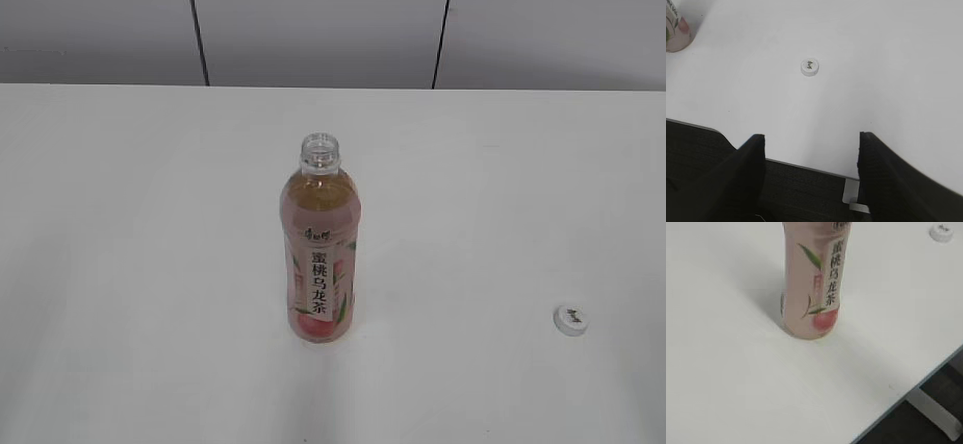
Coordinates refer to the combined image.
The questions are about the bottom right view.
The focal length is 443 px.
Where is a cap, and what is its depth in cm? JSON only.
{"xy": [941, 234], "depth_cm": 48.4}
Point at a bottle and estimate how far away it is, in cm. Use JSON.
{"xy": [816, 263], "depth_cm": 32.2}
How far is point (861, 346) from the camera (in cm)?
39.3
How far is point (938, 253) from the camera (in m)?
0.480
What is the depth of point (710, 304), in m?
0.400
